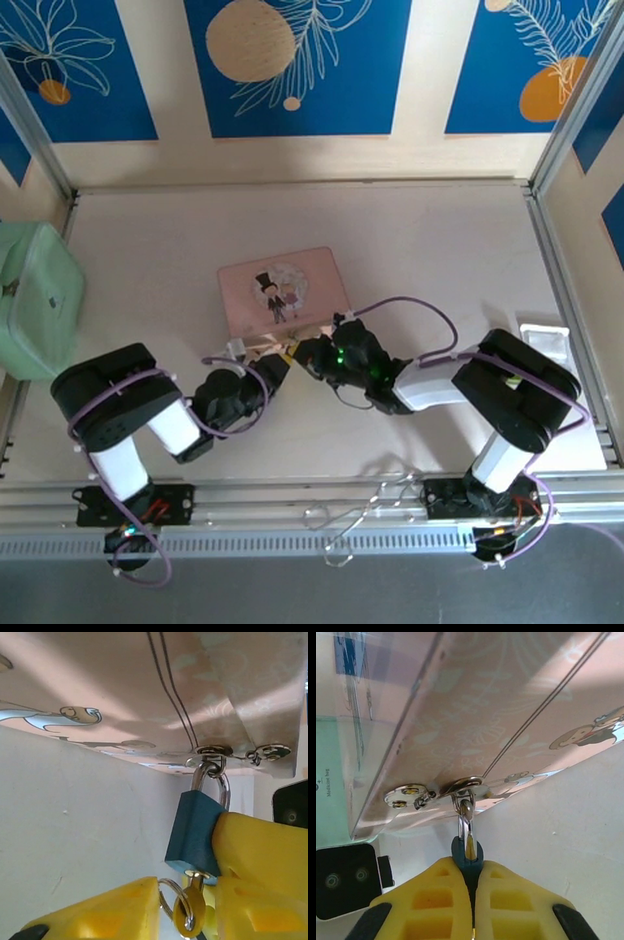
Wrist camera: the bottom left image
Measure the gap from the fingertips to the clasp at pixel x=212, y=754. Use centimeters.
about 5.1 centimeters
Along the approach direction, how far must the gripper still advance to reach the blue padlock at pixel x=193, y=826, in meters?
about 0.009 meters
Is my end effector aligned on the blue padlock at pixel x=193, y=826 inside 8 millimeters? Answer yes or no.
no
